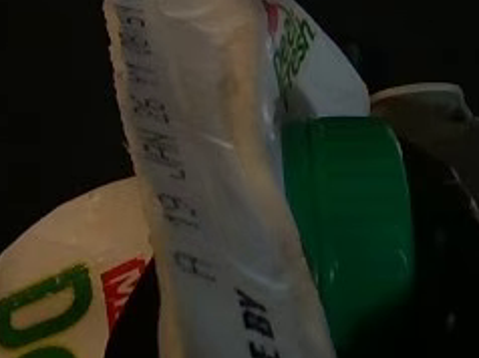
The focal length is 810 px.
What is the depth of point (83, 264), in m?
0.121
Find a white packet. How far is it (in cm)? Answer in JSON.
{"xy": [61, 282], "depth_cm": 12.2}
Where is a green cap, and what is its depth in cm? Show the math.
Pixel: (343, 165)
Edge pixels: (332, 116), (379, 349)
Size in the image = sqrt((379 - 332)^2 + (349 - 116)^2) = 238 px
True size ≈ 2.7 cm
Depth = focal length * true size / size in the image = 810 * 2.7 / 238 = 9.2 cm
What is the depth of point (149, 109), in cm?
8.1
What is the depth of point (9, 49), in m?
0.594
